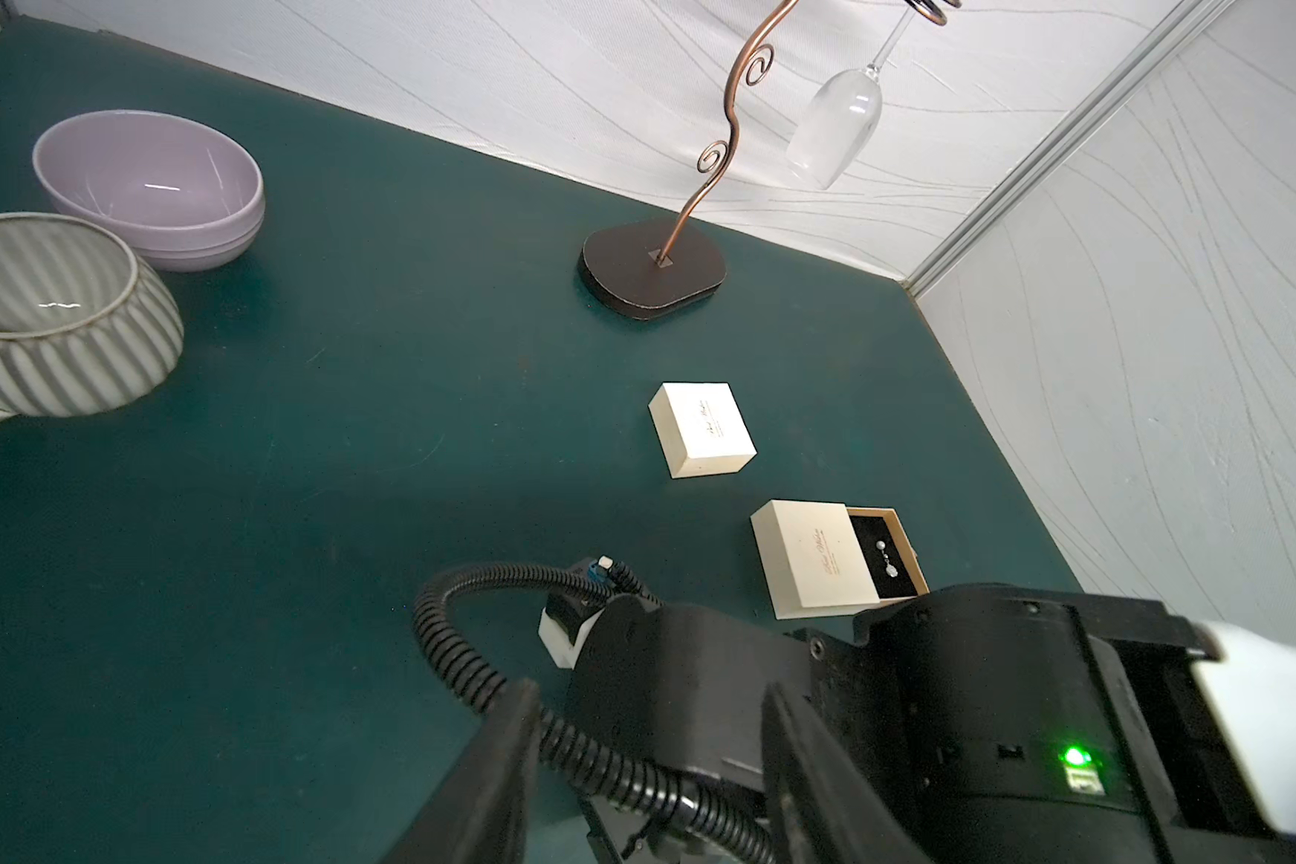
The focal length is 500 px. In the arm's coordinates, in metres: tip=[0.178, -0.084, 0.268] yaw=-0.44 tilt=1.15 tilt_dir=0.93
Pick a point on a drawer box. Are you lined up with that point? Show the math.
Drawer box: at (811, 561)
Going straight down, the gripper lands at: (471, 790)
Offset right in the picture ~ 0.247 m
Offset up in the picture ~ 0.155 m
Picture right, in the arm's axes = (cos(yaw), sin(yaw)) = (cos(-0.44), sin(-0.44)) = (0.905, -0.426)
Picture up, in the arm's axes = (-sin(yaw), cos(yaw)) = (0.426, 0.905)
Move = offset right * picture right + offset up * picture up = 0.247 * (0.905, -0.426) + 0.155 * (0.426, 0.905) = (0.290, 0.035) m
Target = tip + move = (0.178, -0.084) + (0.290, 0.035) = (0.468, -0.049) m
Length of the move = sqrt(0.290**2 + 0.035**2) = 0.292 m
Lined up (within 0.02 m)? 0.292 >= 0.02, so no
